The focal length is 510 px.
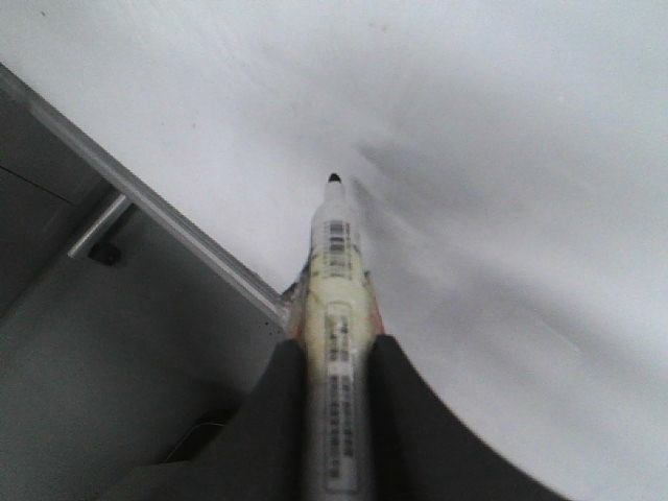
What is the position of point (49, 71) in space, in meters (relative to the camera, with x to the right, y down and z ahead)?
(-0.171, -0.100, 0.305)

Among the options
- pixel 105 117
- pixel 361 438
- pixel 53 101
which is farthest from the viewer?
pixel 53 101

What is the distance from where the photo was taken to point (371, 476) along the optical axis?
0.090 meters

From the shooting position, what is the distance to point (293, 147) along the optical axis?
0.685 ft

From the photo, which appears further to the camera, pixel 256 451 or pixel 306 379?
pixel 306 379

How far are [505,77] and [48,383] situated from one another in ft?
4.369

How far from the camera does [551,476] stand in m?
0.220

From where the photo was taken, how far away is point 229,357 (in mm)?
1158

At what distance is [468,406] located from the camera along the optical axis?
22.9 centimetres

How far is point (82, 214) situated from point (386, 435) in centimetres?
127.0

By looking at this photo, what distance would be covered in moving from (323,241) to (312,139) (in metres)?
0.073

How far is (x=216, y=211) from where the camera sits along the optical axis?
0.273 meters

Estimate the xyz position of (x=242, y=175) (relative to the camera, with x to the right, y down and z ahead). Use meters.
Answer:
(-0.045, -0.030, 0.241)

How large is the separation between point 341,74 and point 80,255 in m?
1.217

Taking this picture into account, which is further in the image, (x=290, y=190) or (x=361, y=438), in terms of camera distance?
(x=290, y=190)

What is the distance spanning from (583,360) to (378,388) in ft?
0.364

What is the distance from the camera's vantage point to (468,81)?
0.485ft

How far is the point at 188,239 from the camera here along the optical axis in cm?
30.1

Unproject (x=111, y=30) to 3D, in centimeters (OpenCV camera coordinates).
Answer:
(-10.8, -9.9, 24.4)

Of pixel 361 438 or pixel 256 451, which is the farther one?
pixel 361 438

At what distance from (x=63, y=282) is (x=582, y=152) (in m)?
1.344

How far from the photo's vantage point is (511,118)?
14.6 centimetres

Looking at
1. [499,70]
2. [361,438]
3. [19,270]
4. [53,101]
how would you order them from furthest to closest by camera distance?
[19,270] → [53,101] → [499,70] → [361,438]
